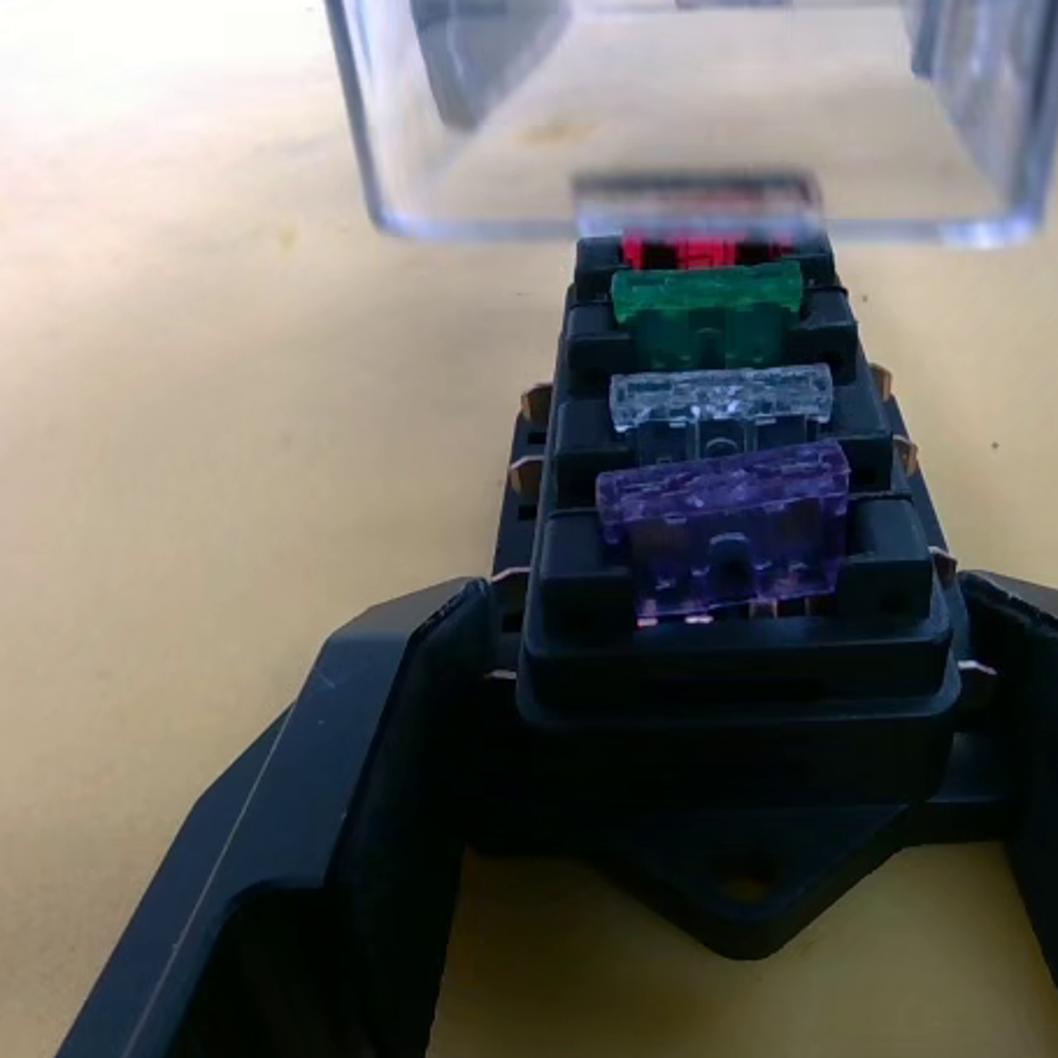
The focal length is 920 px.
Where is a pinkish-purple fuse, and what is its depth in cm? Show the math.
Location: (717, 533)
Edge pixels: (613, 548), (845, 514)
Size in pixels = √((845 − 613)² + (548 − 514)²) = 234 px
Physical size ≈ 2.1 cm
Distance = focal length × physical size / size in pixels = 920 × 2.1 / 234 = 8.3 cm
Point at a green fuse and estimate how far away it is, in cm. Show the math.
Location: (708, 315)
Edge pixels: (617, 318), (796, 313)
Size in pixels = √((796 − 617)² + (318 − 313)²) = 179 px
Physical size ≈ 2.1 cm
Distance = focal length × physical size / size in pixels = 920 × 2.1 / 179 = 10.8 cm
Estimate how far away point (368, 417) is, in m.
0.15
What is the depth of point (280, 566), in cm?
12.1
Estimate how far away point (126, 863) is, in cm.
9.1
